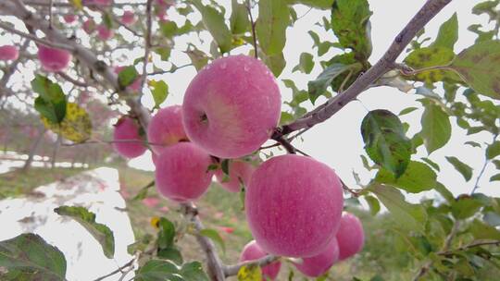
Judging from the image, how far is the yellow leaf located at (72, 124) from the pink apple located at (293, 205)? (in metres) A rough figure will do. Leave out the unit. 0.37
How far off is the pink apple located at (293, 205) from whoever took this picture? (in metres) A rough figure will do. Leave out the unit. 0.42
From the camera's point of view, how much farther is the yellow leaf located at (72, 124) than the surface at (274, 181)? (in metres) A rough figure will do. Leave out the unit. 0.22
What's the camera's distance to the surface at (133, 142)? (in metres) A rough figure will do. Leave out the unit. 0.76
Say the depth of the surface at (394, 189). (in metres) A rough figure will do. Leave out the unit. 0.45
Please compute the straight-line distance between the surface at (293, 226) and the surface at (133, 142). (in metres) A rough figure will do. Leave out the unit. 0.42
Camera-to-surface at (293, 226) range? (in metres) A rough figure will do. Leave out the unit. 0.42
